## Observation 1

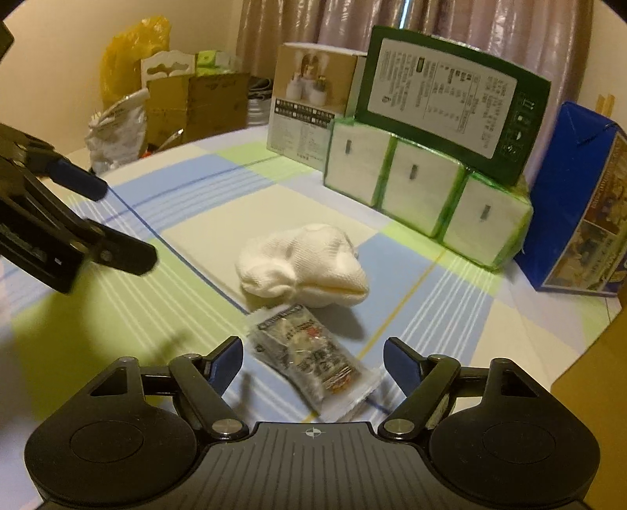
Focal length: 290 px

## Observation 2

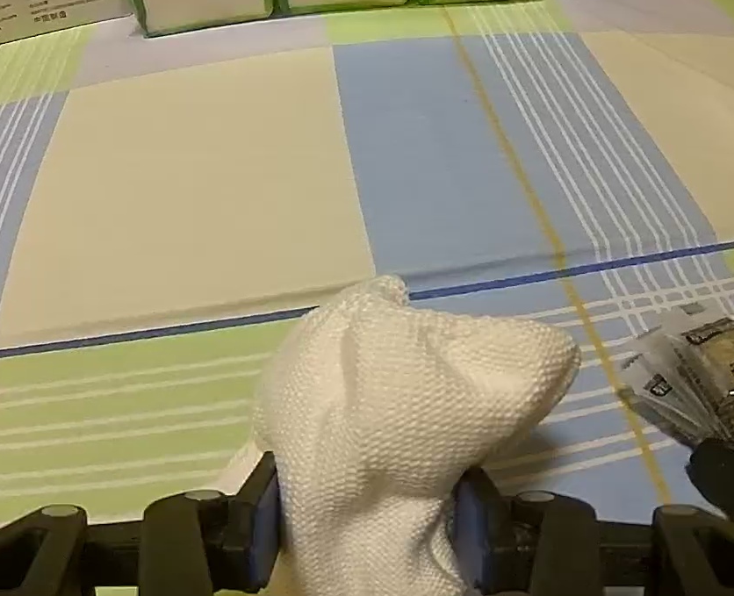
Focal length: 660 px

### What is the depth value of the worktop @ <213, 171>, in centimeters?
approx. 27.1 cm

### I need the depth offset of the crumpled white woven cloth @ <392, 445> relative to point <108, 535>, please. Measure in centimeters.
approx. 3.0 cm

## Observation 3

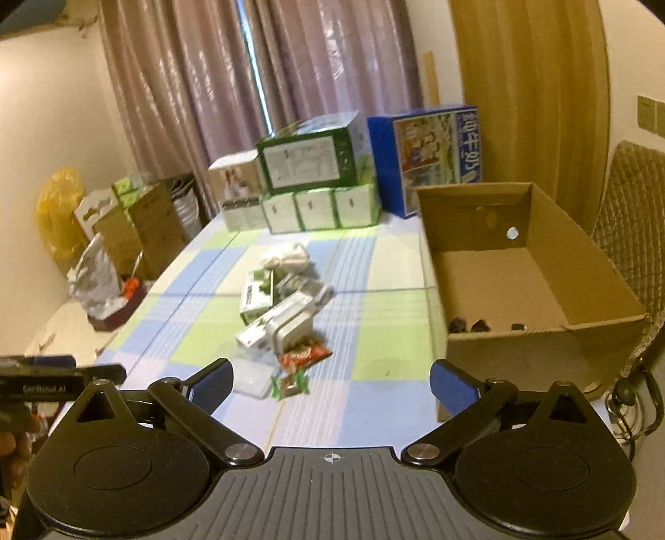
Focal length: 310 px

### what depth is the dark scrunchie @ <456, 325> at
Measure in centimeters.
approx. 35.0 cm

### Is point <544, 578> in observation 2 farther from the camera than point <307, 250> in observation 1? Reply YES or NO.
NO

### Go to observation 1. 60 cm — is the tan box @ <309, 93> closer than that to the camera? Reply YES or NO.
YES

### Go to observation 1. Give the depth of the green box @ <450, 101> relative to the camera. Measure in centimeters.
approx. 23.6 cm

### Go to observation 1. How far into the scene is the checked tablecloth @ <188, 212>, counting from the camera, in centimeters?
approx. 28.6 cm

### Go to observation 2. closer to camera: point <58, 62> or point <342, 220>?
point <342, 220>

